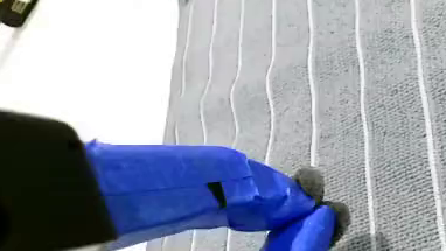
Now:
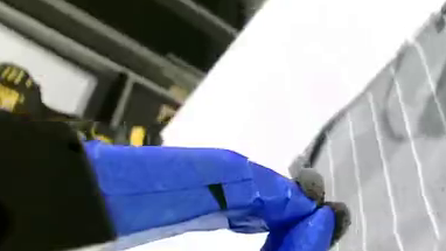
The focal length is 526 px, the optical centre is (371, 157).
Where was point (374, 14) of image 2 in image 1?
out of view
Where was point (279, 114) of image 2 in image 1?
out of view
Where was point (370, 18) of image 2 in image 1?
out of view
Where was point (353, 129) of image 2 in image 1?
out of view
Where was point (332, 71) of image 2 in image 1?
out of view
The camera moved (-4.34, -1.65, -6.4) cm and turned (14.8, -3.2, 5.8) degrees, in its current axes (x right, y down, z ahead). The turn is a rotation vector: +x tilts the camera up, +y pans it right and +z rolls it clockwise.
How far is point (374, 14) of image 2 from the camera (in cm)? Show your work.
Match in image 1: out of view, so can't triangulate
Depth by eye ≈ 39.7 cm
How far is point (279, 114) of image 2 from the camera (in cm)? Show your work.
Match in image 1: out of view, so can't triangulate
Depth by eye ≈ 45.1 cm
